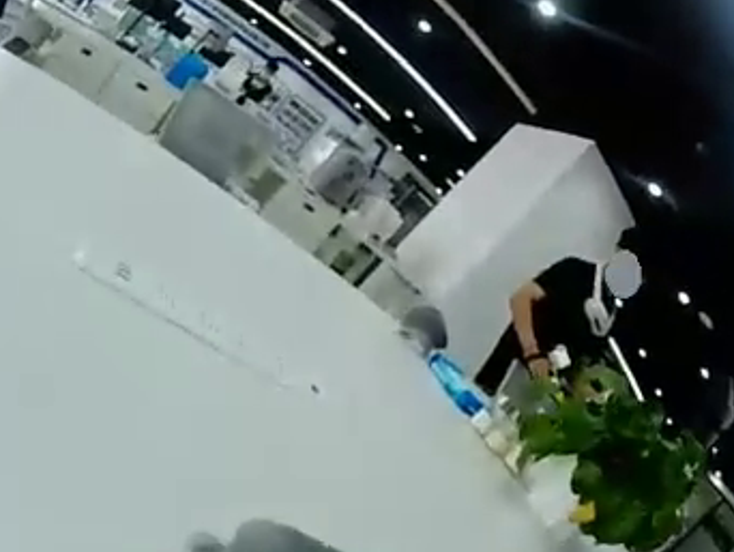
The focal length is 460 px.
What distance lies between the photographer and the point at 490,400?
0.847 metres

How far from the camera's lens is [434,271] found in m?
3.429

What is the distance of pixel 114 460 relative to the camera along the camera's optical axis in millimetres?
178

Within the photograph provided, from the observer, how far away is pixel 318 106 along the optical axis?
565.7cm

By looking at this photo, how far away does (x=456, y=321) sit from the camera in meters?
3.185

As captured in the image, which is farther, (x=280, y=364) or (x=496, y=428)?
(x=496, y=428)

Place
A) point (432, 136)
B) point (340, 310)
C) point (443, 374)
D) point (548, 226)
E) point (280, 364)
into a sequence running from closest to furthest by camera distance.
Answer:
point (280, 364), point (340, 310), point (443, 374), point (548, 226), point (432, 136)

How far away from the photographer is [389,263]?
119.05 inches

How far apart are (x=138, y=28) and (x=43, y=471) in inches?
214.10

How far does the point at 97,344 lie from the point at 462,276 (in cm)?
306.7

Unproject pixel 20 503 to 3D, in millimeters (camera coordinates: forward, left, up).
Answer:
(120, 135, -79)

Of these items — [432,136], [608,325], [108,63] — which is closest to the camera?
[608,325]

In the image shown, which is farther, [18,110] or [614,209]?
[614,209]

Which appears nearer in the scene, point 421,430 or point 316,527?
point 316,527

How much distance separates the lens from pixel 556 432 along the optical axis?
65.7 centimetres

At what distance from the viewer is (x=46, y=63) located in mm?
2152

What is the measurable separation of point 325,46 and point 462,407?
223.64 inches

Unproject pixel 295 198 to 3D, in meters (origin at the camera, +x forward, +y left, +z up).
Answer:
(2.663, 0.419, 0.468)

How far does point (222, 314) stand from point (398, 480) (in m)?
0.228

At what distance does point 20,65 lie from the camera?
57.8cm

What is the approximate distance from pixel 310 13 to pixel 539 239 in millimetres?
4284

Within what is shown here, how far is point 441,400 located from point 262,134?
190.8cm

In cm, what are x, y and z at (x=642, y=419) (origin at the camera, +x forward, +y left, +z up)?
(60.4, -44.7, -20.5)
